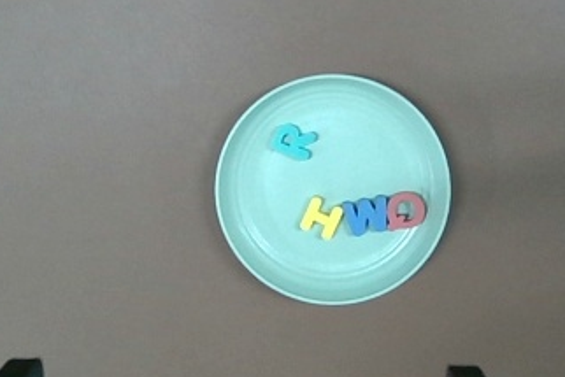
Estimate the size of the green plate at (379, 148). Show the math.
True span ~ 20.0 cm
Edge pixels: (216, 189), (450, 189)
Span in the image = 450 - 216 = 234 px
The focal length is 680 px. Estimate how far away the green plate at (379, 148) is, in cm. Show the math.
Depth = focal length * true span / span in the image = 680 * 20.0 / 234 = 58.1 cm
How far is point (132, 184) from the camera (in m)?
0.61
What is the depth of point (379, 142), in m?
0.59
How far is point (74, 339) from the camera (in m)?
0.63
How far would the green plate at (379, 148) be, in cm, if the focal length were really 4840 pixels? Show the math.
Depth = focal length * true span / span in the image = 4840 * 20.0 / 234 = 413.7 cm
